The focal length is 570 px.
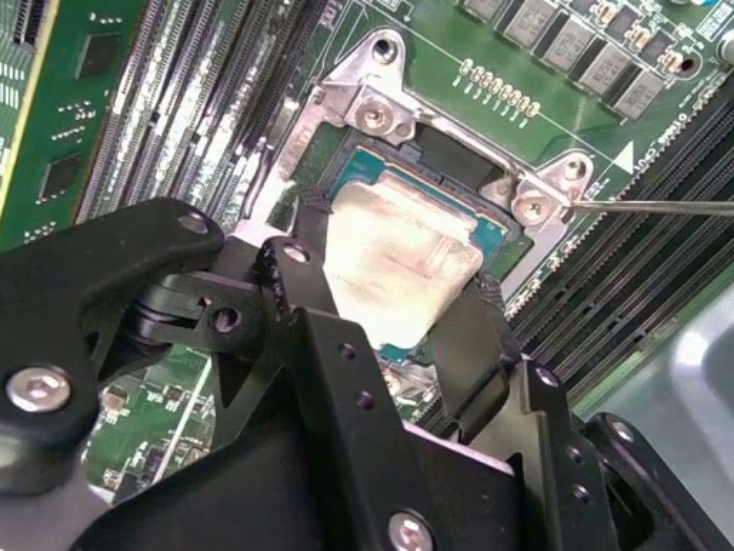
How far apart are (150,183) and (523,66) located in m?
0.10

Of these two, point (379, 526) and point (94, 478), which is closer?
point (379, 526)

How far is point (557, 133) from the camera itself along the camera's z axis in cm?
14.0

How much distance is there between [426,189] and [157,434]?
130mm

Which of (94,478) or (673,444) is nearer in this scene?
(673,444)

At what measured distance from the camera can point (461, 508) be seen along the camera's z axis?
79 mm

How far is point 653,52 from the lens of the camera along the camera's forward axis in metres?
0.13

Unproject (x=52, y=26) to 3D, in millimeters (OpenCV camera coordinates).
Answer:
(-53, -42, 95)

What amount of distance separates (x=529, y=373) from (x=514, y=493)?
34mm

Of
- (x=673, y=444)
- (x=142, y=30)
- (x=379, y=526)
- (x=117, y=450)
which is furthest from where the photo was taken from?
(x=117, y=450)

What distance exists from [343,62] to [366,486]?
0.10 m

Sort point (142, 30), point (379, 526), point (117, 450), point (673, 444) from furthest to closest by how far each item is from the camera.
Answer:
1. point (117, 450)
2. point (673, 444)
3. point (142, 30)
4. point (379, 526)

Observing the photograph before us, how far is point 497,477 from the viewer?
8.9 centimetres

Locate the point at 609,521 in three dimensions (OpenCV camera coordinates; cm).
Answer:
(3.5, 3.6, 8.2)

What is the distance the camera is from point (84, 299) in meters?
0.07

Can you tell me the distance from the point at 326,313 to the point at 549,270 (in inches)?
3.50

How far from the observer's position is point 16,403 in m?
0.06

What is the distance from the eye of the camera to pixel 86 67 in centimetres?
11.1

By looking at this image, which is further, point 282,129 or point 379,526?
point 282,129

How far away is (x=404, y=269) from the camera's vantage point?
0.481 ft

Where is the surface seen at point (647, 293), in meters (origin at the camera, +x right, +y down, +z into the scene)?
(0.080, 0.005, 0.163)

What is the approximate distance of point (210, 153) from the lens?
140 millimetres

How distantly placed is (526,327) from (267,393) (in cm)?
10.2
